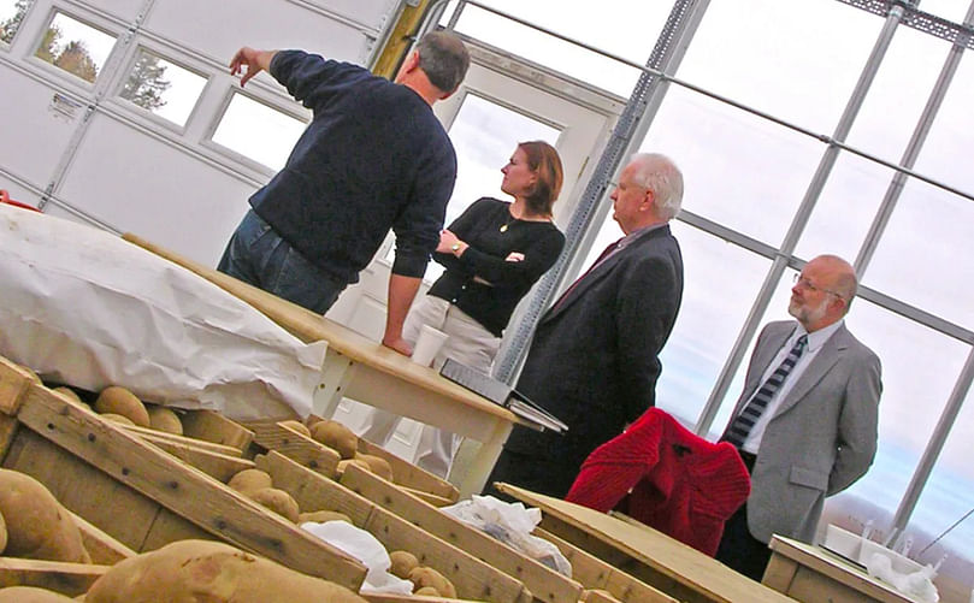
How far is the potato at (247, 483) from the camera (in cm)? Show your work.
Edges: (230, 487), (269, 475)
Real span ≈ 6.6 cm
Apparent span = √((269 − 230)² + (487 − 475)²) = 41 px
Focal length ≈ 2230 px
Distance = focal length × real span ÷ apparent span = 2230 × 6.6 ÷ 41 = 359.0 cm
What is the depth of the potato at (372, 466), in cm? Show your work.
Edges: (356, 454), (393, 476)
Real span ≈ 9.6 cm
Apparent span = √((393 − 356)² + (476 − 454)²) = 43 px
Distance = focal length × real span ÷ apparent span = 2230 × 9.6 ÷ 43 = 497.9 cm
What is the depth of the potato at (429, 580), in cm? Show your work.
Edges: (408, 578), (454, 585)
Real span ≈ 7.2 cm
Apparent span = √((454 − 408)² + (585 − 578)²) = 47 px
Distance = focal length × real span ÷ apparent span = 2230 × 7.2 ÷ 47 = 341.6 cm
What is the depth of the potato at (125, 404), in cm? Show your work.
Edges: (95, 401), (149, 419)
Real span ≈ 9.8 cm
Apparent span = √((149 − 95)² + (419 − 401)²) = 57 px
Distance = focal length × real span ÷ apparent span = 2230 × 9.8 ÷ 57 = 383.4 cm
